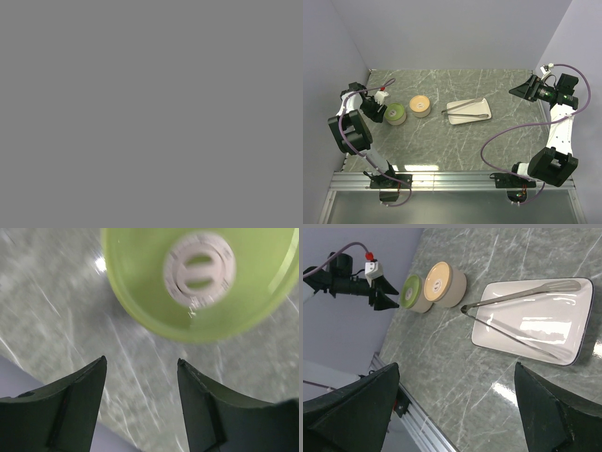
What is the direct line distance between the white plate near 572,313 and pixel 385,386 in centimeters? -> Just about 34.9 cm.
Please tell me the depth of pixel 310,246 as seen from the camera. Use centimeters. -> 78.1 cm from the camera.
How much more distant from the viewpoint is pixel 475,445 than the white plate near 572,313 in centimeters? -> Roughly 12.4 cm.
How far into the scene is pixel 455,315, counting from the camera in centimeters? -> Close to 64.7 cm.
In terms of distance from the camera, does pixel 413,332 exceed pixel 416,408? -> Yes
How far back from the lens is pixel 369,246 in centimeters? -> Roughly 87.7 cm.
Need depth of pixel 385,386 from the camera. Use centimeters. -> Maybe 12.6 cm.
